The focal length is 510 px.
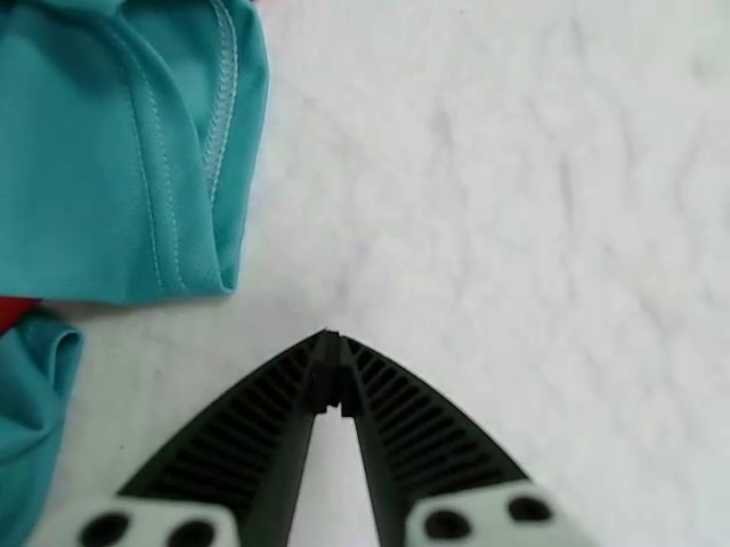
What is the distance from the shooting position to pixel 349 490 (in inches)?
5.57

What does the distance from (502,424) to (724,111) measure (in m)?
0.110

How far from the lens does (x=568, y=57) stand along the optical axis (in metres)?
0.152

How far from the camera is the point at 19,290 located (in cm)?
12.8

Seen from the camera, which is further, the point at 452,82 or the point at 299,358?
the point at 452,82

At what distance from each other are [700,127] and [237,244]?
136 mm

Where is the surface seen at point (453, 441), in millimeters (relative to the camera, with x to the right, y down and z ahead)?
(16, 29, 90)

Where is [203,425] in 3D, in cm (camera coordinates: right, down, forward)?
(-2.9, 2.7, 9.3)

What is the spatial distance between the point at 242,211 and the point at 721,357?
13.8 centimetres

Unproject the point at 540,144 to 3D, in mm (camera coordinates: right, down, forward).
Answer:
(51, -37, 149)

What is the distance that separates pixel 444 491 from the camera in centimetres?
8.0

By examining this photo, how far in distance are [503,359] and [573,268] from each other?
3.2 cm

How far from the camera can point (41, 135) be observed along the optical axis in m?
0.131

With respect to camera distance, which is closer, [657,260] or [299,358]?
[299,358]

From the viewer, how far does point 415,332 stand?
0.477 feet

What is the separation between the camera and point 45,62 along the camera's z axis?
0.434ft

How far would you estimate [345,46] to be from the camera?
15.6 centimetres

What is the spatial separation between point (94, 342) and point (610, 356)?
0.146 metres

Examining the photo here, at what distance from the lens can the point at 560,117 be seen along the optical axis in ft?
0.491

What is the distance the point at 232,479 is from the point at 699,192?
142 mm
